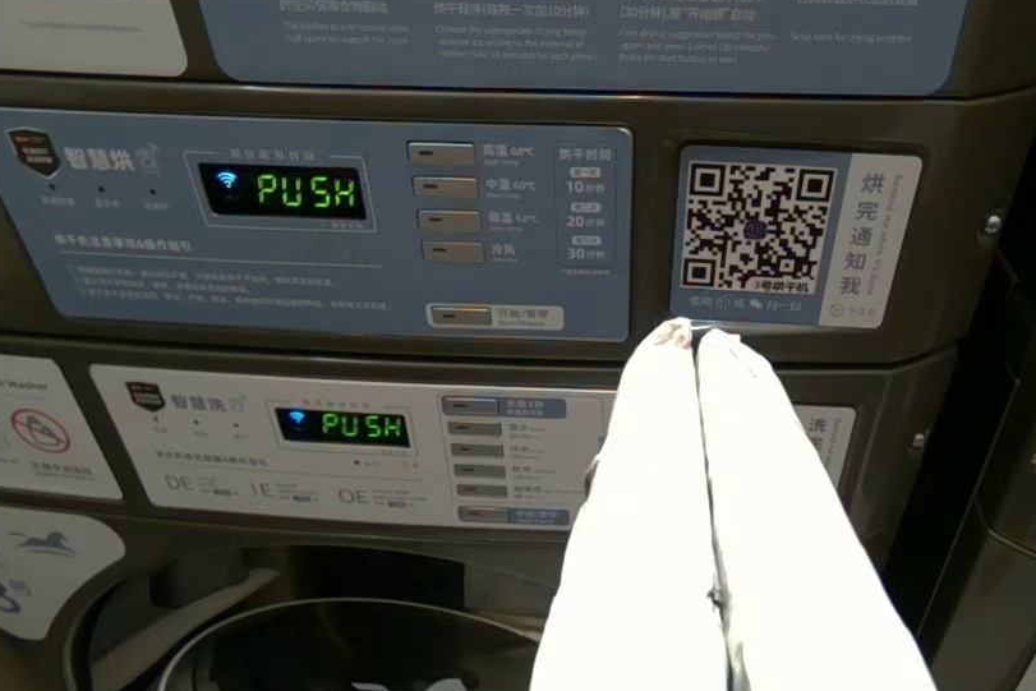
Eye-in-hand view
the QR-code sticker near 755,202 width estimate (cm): 6.2
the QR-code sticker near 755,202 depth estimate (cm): 35.8
